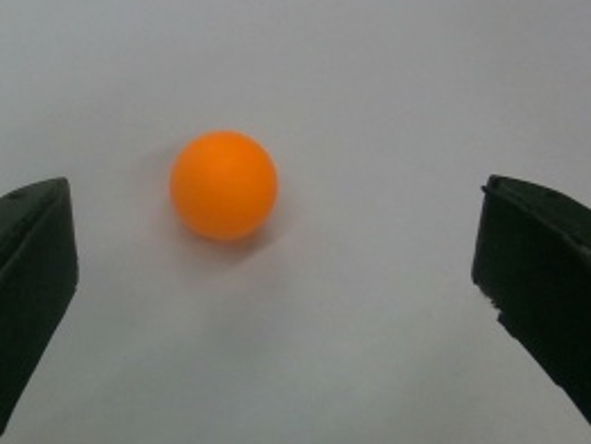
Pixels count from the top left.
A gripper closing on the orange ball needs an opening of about 38 mm.
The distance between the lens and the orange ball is 168 mm.
